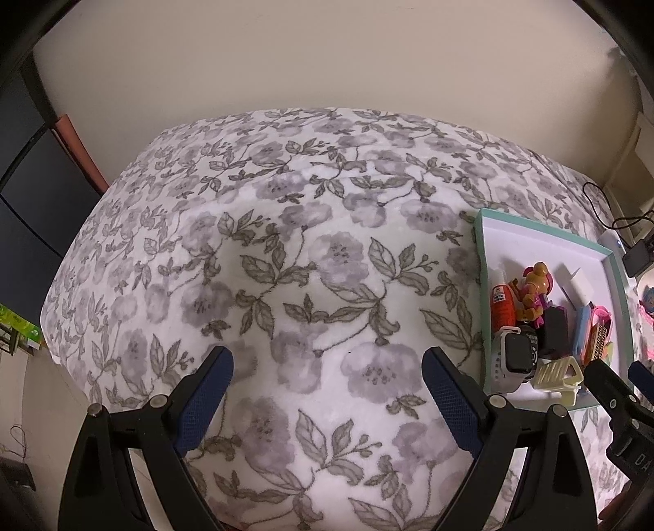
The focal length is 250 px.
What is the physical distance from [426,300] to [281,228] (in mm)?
186

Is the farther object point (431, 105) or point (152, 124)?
point (152, 124)

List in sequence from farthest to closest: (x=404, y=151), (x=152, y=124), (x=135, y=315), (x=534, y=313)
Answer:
(x=152, y=124)
(x=404, y=151)
(x=135, y=315)
(x=534, y=313)

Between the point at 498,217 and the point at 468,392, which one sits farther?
the point at 498,217

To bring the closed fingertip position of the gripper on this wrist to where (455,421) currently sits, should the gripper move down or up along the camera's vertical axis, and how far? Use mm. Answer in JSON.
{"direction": "down", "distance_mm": 18}

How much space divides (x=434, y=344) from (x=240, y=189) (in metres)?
0.32

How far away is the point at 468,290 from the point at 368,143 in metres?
0.28

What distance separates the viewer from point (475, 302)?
0.23 meters

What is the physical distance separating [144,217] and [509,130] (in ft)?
2.44

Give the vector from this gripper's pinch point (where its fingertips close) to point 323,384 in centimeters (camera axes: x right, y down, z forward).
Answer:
(-0.2, 5.8, 8.1)

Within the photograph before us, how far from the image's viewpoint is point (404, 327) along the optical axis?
22.8 centimetres

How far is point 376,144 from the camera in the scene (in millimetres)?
364

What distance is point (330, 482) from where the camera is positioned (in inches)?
6.56

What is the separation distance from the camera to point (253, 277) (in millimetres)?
272

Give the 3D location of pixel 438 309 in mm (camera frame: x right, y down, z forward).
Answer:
(112, 28, 231)

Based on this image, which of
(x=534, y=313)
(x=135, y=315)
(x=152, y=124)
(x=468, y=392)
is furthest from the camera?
(x=152, y=124)

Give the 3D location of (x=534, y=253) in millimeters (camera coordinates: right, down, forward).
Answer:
(269, -36, 240)

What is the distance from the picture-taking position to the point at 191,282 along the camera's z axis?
27.9cm

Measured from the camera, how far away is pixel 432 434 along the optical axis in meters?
0.18

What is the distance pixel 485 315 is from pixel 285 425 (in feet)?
0.70

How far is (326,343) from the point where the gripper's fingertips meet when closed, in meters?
0.10

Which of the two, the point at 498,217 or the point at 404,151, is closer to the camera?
the point at 498,217

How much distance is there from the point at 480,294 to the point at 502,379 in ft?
0.34

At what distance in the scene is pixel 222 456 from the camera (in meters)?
0.18

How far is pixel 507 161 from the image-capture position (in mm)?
326

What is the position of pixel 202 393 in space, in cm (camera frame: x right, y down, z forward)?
(-4.5, 4.1, 7.7)

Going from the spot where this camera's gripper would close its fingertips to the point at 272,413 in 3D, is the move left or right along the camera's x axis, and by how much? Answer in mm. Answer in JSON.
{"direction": "left", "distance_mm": 48}
